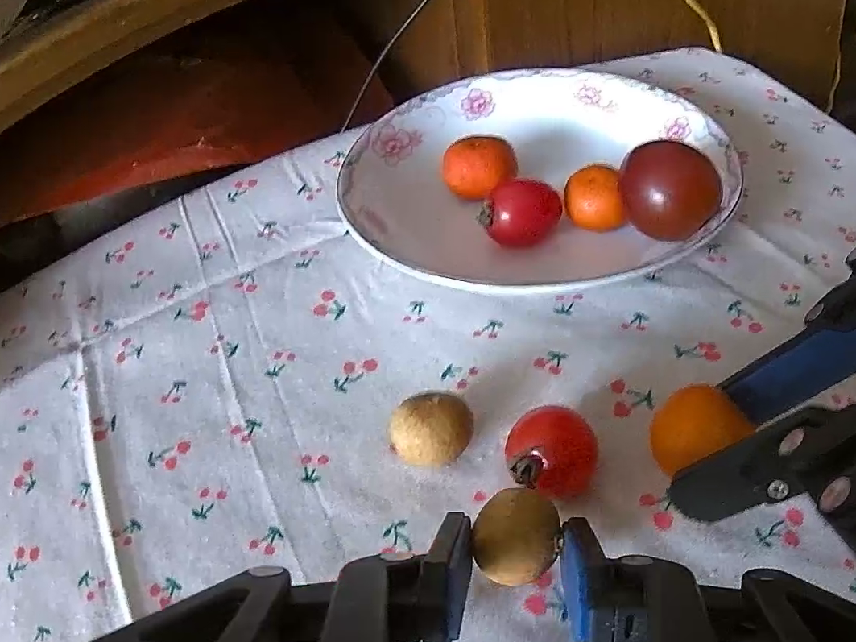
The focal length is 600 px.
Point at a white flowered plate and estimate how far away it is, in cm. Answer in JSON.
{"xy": [564, 119], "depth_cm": 30.9}
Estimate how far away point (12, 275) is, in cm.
26.2
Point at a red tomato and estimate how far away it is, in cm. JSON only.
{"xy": [551, 450], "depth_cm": 17.3}
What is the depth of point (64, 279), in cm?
26.5
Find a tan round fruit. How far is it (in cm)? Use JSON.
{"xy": [430, 428], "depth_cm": 18.2}
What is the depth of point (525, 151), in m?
0.300
